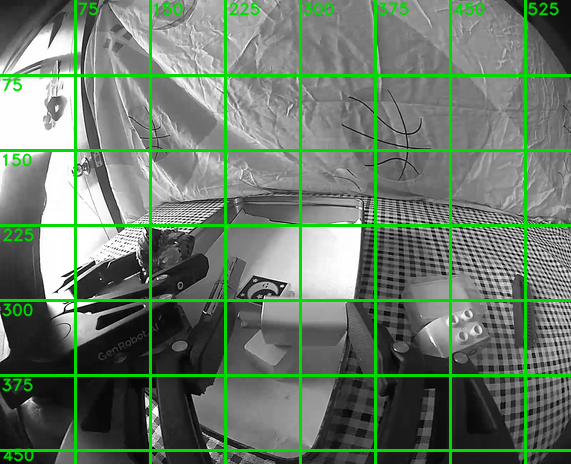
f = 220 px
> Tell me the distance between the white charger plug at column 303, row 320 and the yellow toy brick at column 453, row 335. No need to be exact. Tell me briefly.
Best guess: 11 centimeters.
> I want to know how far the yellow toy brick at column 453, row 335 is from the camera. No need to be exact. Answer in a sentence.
It's roughly 11 centimeters from the lens.
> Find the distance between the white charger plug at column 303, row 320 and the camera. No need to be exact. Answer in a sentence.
I'd say 10 centimeters.
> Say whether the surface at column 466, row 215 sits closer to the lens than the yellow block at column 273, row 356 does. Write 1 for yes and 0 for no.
0
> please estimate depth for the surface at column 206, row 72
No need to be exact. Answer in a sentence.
I'd estimate 30 centimeters.
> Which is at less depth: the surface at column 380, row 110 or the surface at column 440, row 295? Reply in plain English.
The surface at column 440, row 295, by the look of it.
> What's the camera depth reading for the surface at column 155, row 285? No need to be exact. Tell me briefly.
Depth: 10 centimeters.
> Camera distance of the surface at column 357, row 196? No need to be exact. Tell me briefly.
41 centimeters or so.
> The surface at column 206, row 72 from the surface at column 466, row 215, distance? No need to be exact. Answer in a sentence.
They're about 56 centimeters apart.
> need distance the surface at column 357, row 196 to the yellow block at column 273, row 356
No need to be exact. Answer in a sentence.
They're about 36 centimeters apart.
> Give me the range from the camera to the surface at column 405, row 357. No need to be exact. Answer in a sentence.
I'd estimate 6 centimeters.
